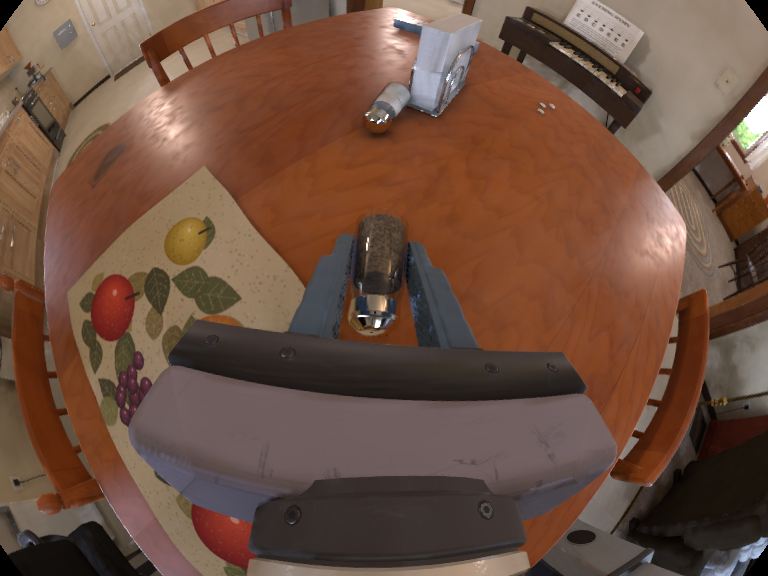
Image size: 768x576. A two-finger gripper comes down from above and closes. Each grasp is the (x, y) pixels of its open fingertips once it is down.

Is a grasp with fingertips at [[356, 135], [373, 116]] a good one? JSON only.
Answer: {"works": true}

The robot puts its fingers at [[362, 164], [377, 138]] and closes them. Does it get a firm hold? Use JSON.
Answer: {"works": false, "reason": "misses"}

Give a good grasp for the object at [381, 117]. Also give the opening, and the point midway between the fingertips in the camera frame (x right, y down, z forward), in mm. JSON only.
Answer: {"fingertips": [[353, 122], [400, 131]], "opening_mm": 60, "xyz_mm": [-9, -198, 303]}

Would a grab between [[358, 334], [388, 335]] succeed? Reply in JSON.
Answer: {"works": false, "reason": "too_narrow"}

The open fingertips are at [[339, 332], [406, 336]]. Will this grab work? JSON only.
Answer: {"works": true}

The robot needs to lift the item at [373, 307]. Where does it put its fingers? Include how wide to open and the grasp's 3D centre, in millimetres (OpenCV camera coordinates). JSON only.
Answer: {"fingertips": [[372, 355], [374, 292]], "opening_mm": 44, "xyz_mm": [-7, 24, 188]}

